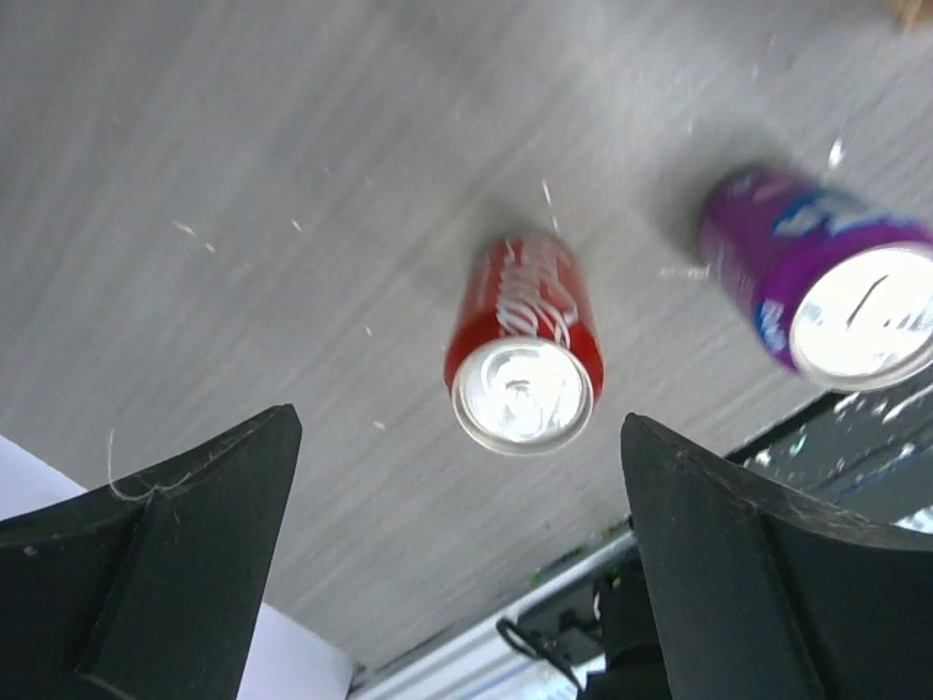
**Compared with the jaws, is the purple Fanta can at (827, 270) on the left or the right?
(1) right
(2) left**
1

**How much does the wrist need to advance for the fingertips to be even with the red Coca-Cola can at (522, 368)?
(1) 49 millimetres
(2) 87 millimetres
(3) 28 millimetres**
1

**hmm, the red Coca-Cola can at (522, 368)... left of my hand or right?
(1) right
(2) left**
1

